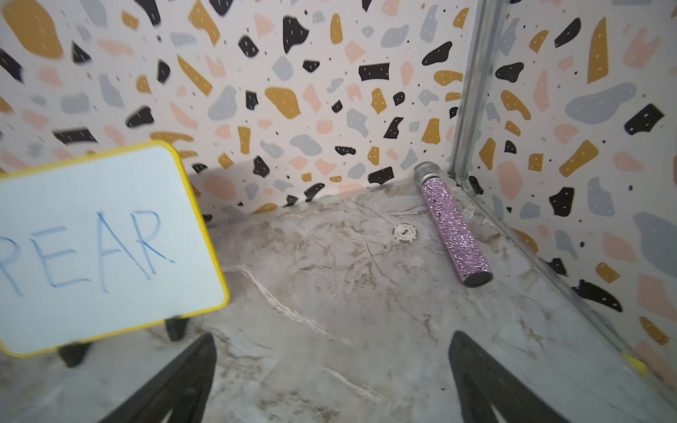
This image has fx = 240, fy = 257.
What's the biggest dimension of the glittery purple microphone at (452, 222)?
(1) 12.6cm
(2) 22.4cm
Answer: 2
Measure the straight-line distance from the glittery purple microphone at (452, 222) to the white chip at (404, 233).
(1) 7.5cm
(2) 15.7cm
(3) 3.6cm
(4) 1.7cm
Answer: 1
